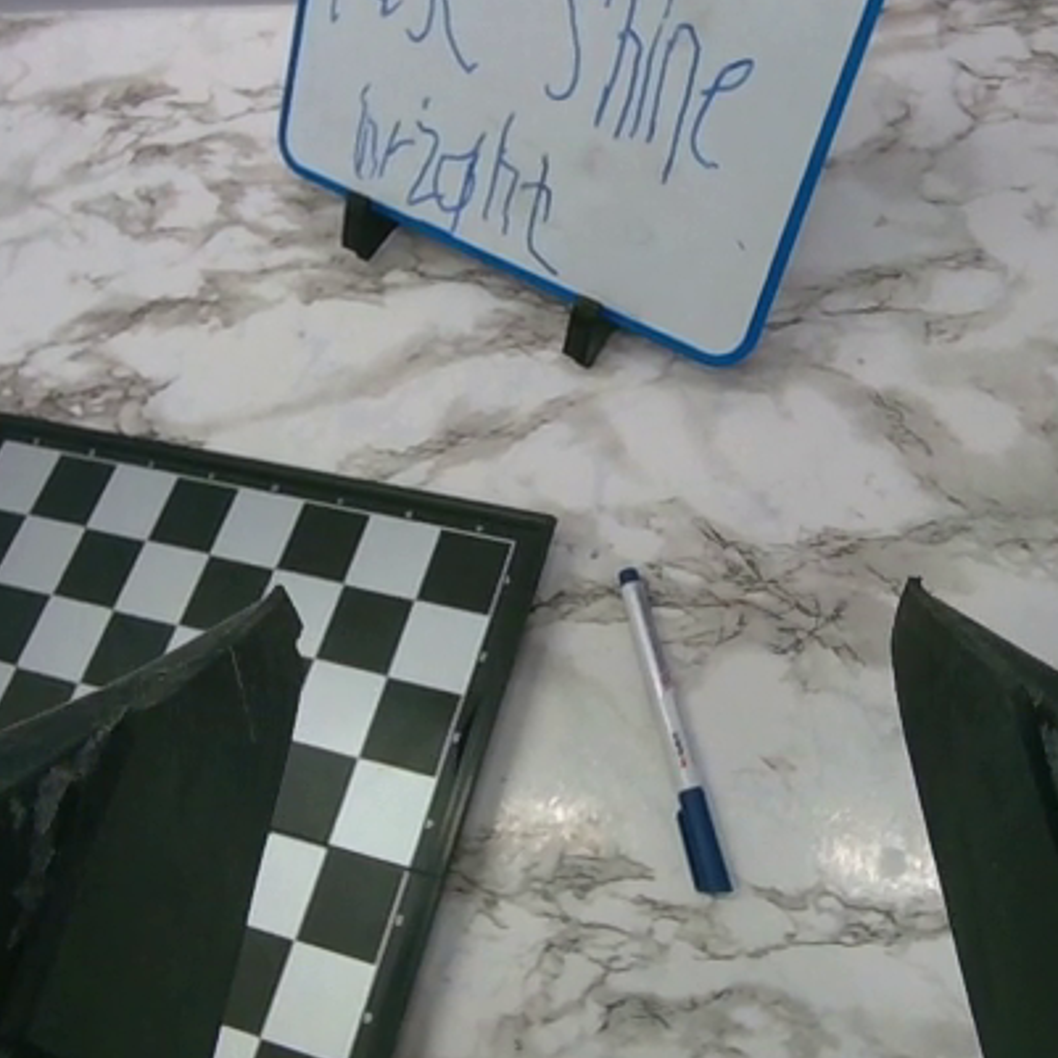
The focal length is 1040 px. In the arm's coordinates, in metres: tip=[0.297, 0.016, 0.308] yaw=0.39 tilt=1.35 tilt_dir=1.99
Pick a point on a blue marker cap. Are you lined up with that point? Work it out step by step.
Blue marker cap: pixel (697, 829)
Spot straight below the gripper: (740, 877)
Gap right in the image ≈ -0.016 m
Gap up in the image ≈ 0.017 m
Image right, in the arm's axes = (cos(yaw), sin(yaw)) = (cos(0.39), sin(0.39)) = (0.925, 0.380)
Image up, in the arm's axes = (-sin(yaw), cos(yaw)) = (-0.380, 0.925)
Move = gap right · image right + gap up · image up = -0.016 · (0.925, 0.380) + 0.017 · (-0.380, 0.925) = (-0.021, 0.010) m
New position = tip + move = (0.297, 0.016) + (-0.021, 0.010) = (0.276, 0.026) m
Length of the move = √((-0.021)² + 0.010²) = 0.023 m
Lined up (within 0.02 m)? 0.023 ≥ 0.02, so no
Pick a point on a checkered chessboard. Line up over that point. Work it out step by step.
Checkered chessboard: pixel (83, 552)
Spot straight below the gripper: (740, 877)
Gap right in the image ≈ -0.305 m
Gap up in the image ≈ 0.151 m
Image right, in the arm's axes = (cos(yaw), sin(yaw)) = (cos(0.39), sin(0.39)) = (0.925, 0.380)
Image up, in the arm's axes = (-sin(yaw), cos(yaw)) = (-0.380, 0.925)
Move = gap right · image right + gap up · image up = -0.305 · (0.925, 0.380) + 0.151 · (-0.380, 0.925) = (-0.340, 0.024) m
New position = tip + move = (0.297, 0.016) + (-0.340, 0.024) = (-0.043, 0.040) m
Length of the move = √((-0.340)² + 0.024²) = 0.341 m
Already lined up (within 0.02 m)? 0.341 ≥ 0.02, so no
